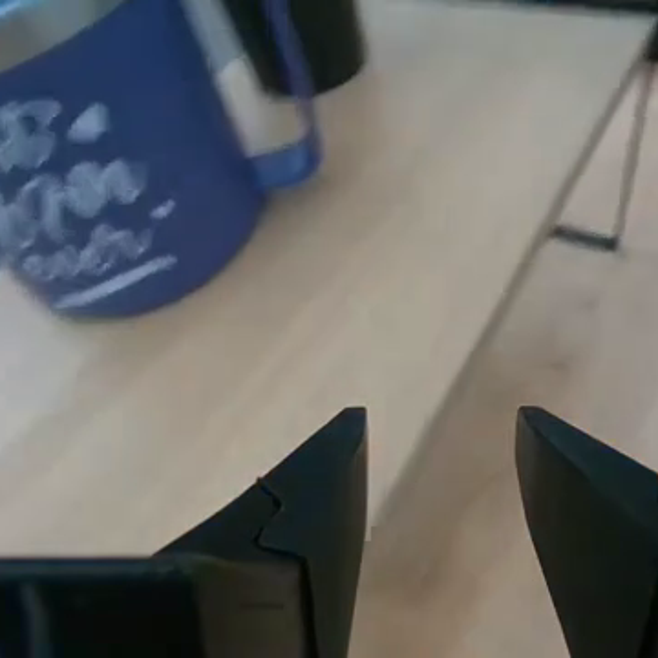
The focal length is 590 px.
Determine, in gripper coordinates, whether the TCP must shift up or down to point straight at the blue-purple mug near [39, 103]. up
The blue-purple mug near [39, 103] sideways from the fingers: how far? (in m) 0.105m to the left
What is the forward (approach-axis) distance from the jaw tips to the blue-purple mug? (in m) approx. 0.073m
